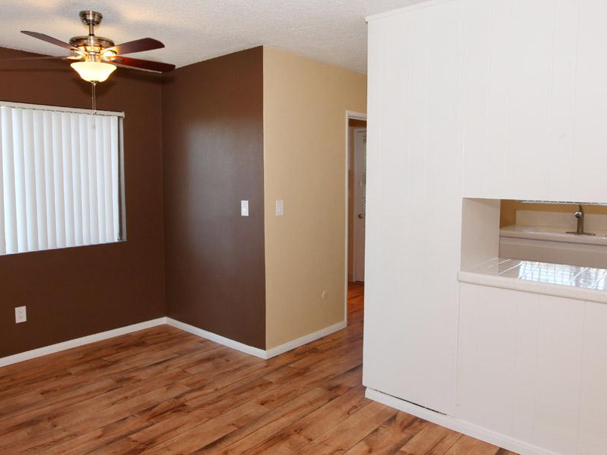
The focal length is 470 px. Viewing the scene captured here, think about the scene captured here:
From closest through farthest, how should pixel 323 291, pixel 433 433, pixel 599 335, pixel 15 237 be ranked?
pixel 599 335 < pixel 433 433 < pixel 15 237 < pixel 323 291

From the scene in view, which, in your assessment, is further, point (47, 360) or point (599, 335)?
point (47, 360)

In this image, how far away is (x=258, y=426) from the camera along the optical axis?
112 inches

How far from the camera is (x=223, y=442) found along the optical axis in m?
2.67

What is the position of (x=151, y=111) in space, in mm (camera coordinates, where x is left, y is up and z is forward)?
(1476, 1133, 4440)

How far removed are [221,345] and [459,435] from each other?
84.1 inches

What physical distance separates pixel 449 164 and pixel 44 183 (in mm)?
3203

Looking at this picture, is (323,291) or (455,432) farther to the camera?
(323,291)

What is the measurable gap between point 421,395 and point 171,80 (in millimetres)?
3455

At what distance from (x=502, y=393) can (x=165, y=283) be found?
10.6 ft

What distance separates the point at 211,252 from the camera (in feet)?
13.7

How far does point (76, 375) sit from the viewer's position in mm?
3506

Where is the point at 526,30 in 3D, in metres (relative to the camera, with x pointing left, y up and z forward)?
(-1.15, 1.02, 2.42)

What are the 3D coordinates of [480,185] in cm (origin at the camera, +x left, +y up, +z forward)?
(-99, 24, 264)

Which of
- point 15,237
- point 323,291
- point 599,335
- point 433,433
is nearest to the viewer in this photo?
point 599,335

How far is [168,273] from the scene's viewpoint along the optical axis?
463 centimetres

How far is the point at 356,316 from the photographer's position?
16.4 feet

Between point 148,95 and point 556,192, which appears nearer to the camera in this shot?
point 556,192

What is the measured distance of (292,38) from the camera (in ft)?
11.0

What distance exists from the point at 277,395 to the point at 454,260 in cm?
151

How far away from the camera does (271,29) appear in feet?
10.4

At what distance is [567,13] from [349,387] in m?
2.61

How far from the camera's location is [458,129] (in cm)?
268
